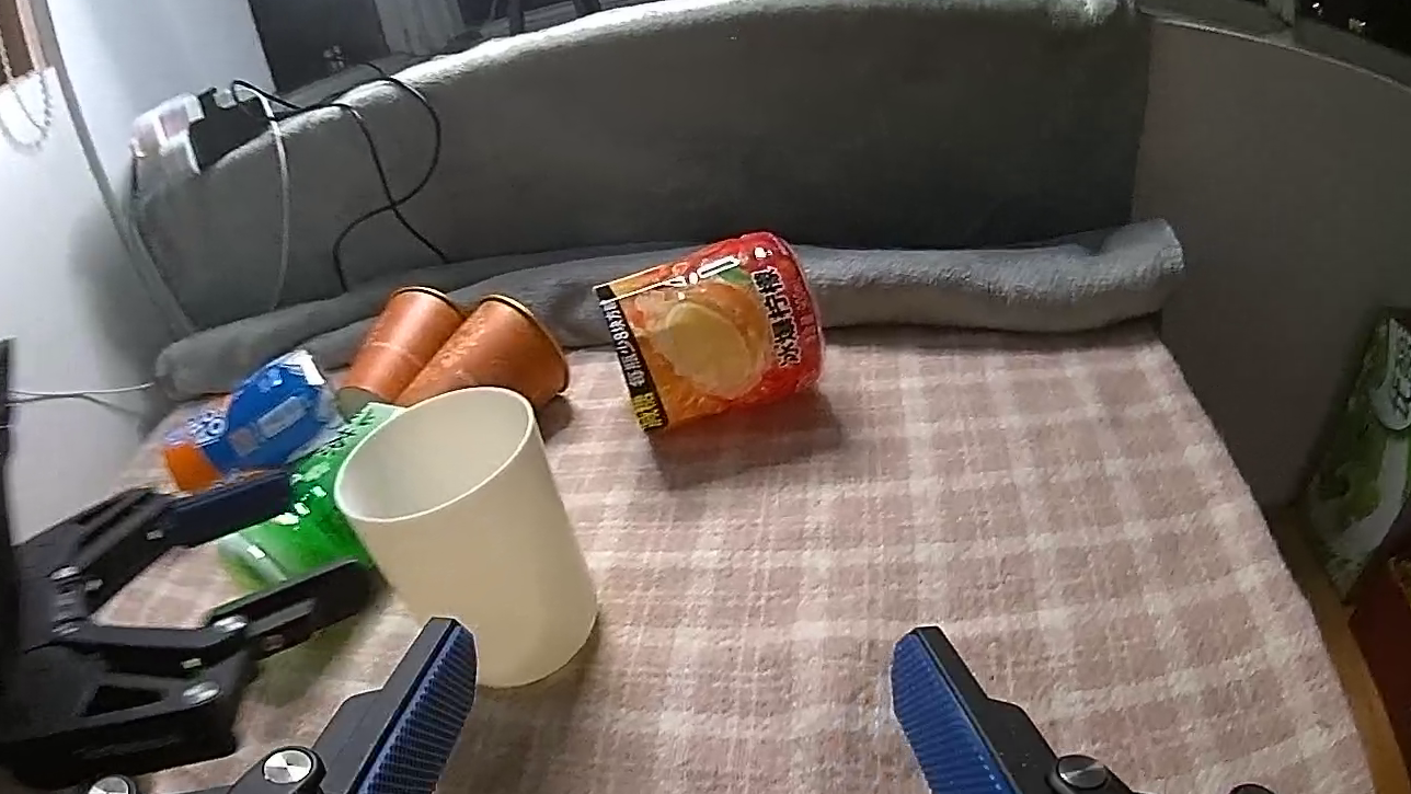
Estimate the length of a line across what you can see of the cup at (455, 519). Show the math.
Actual size: about 11.3 cm
Opposite edges: (416, 405), (514, 686)
Size in pixels = sqrt((514 - 416)^2 + (686 - 405)^2) = 298 px
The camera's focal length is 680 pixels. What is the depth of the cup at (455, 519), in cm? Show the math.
Depth = focal length * actual size / size in pixels = 680 * 11.3 / 298 = 25.8 cm
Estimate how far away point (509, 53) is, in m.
0.370
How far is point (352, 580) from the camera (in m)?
0.184
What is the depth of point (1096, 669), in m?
0.201
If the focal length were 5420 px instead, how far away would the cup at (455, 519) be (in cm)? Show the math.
Depth = focal length * actual size / size in pixels = 5420 * 11.3 / 298 = 205.5 cm
